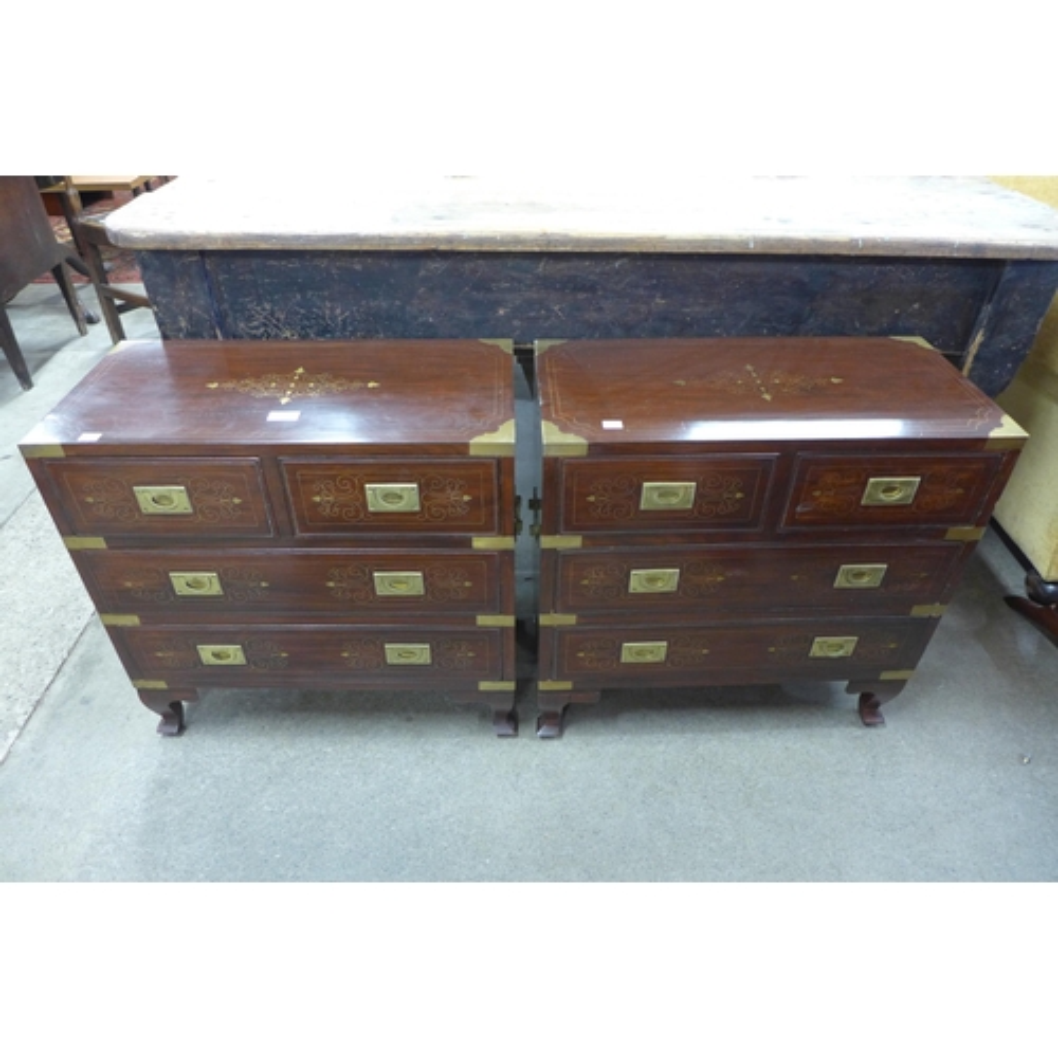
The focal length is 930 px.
What is the direct line distance between the drawer near <297, 582> and the wooden chest of drawers near <293, 515>?
Answer: 0.14 m
how long the drawer near <297, 582> in real life
Answer: 0.72 m
What's the end-to-end length of the wooden chest of drawers near <293, 515>?
Answer: 0.79 m
